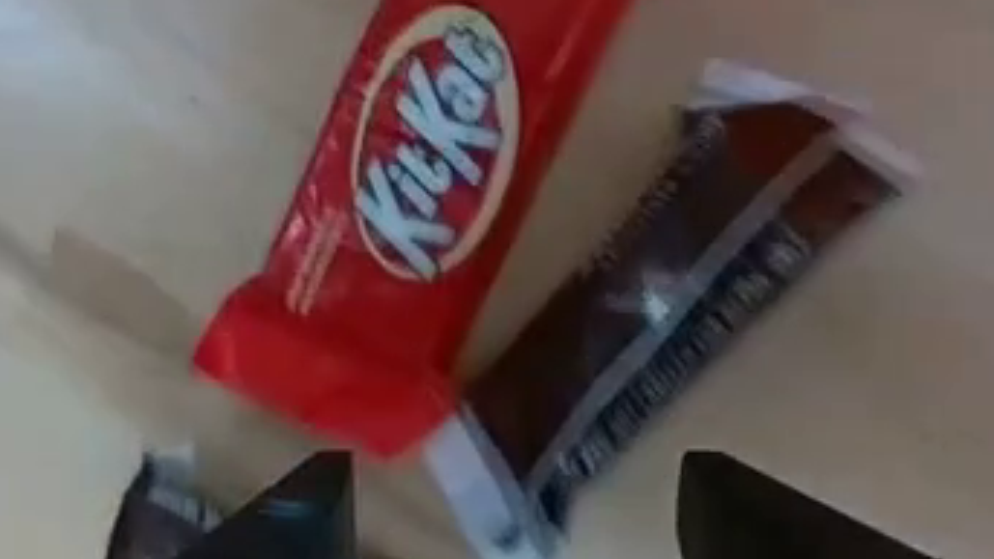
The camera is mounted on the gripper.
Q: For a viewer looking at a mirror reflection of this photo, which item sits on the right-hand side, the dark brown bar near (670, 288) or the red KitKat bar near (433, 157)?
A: The red KitKat bar.
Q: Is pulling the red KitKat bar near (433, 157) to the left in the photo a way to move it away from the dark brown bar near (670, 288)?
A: Yes.
